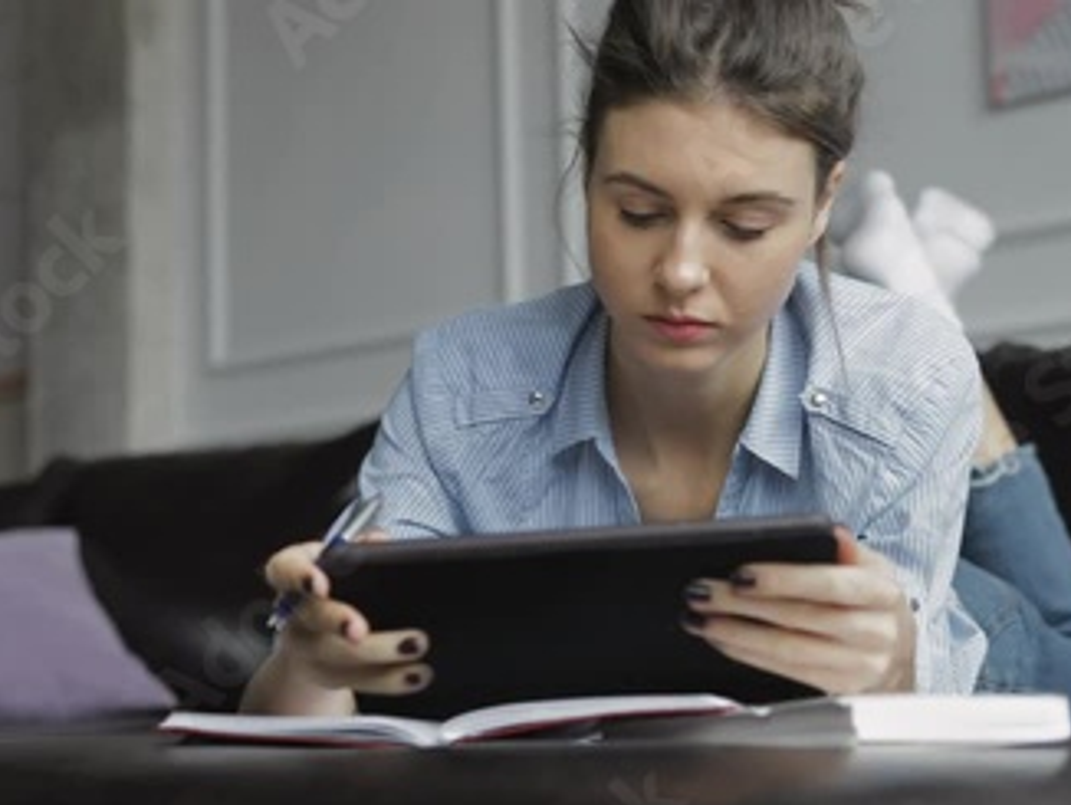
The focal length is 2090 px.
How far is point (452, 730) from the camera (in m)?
1.157
